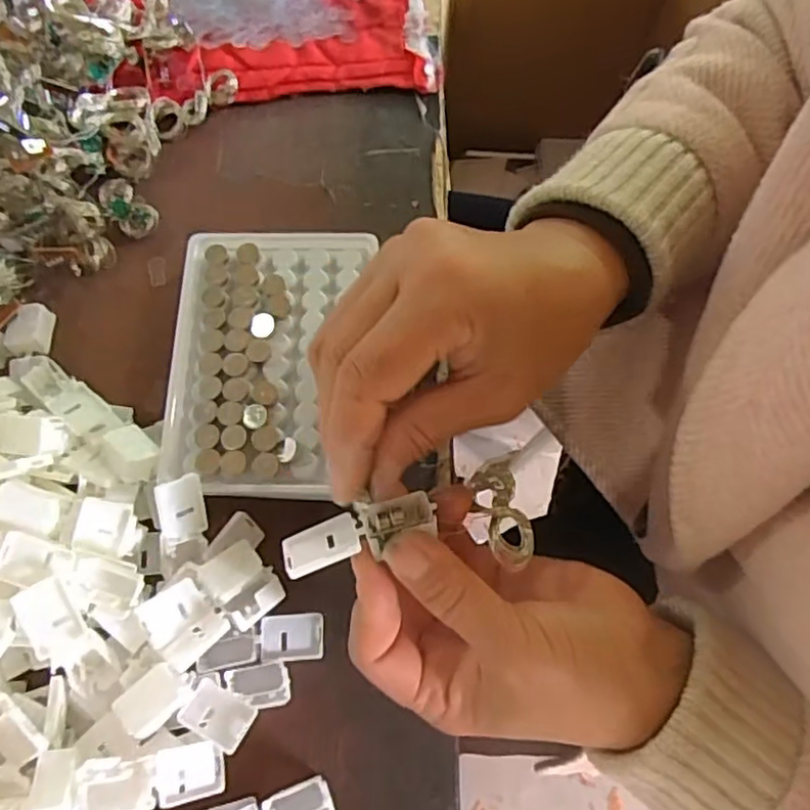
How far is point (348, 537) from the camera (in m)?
0.230
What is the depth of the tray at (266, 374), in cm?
31.0
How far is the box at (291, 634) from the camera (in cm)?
29.4
